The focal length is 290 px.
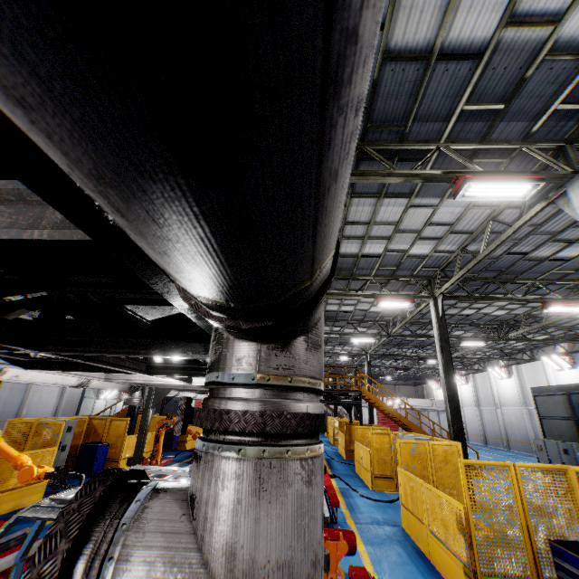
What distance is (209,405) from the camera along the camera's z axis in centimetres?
105

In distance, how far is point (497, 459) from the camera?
23.2 metres

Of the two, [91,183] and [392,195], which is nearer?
[91,183]

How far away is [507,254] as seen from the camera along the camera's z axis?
38.2 ft

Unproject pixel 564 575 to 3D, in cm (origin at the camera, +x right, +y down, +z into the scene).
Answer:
(415, 433, 438)

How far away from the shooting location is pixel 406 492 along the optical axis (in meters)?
8.16

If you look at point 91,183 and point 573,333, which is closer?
point 91,183

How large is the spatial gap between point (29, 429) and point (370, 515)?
1163 cm

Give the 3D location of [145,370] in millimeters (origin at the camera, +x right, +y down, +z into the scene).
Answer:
(-2288, 1284, 4590)

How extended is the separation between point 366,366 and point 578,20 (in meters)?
25.1

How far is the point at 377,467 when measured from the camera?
1238cm

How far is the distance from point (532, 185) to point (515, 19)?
3.02 meters

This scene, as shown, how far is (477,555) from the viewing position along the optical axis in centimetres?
498

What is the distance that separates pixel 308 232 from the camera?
50 cm

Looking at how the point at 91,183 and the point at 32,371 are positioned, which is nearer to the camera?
the point at 91,183

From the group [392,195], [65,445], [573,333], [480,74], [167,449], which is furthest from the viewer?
[573,333]

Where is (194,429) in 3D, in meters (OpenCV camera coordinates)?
(-7.11, 10.51, 21.77)

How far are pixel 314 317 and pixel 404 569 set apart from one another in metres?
7.94

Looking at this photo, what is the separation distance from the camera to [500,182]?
6.15 metres

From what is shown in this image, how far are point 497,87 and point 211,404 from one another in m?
7.95

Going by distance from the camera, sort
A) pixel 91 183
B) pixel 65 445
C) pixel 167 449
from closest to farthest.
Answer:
1. pixel 91 183
2. pixel 65 445
3. pixel 167 449

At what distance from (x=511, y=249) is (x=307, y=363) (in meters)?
13.4

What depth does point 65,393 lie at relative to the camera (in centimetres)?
2948
